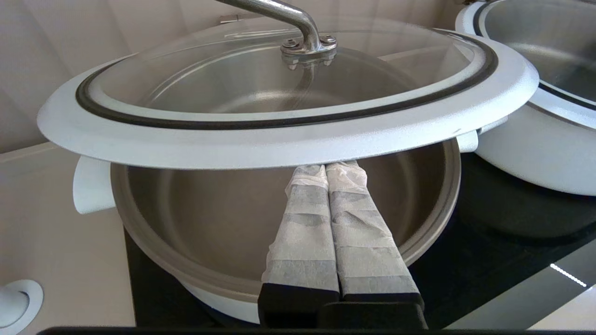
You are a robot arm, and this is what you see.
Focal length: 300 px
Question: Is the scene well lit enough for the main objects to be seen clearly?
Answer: Yes, it is adequately lit

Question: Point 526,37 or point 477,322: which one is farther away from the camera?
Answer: Point 526,37

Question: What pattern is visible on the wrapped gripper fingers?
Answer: Light and darker grey bands

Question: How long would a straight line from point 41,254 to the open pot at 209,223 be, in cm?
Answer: Approximately 19.6 centimeters

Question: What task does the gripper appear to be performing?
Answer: Lifting or placing a pot lid

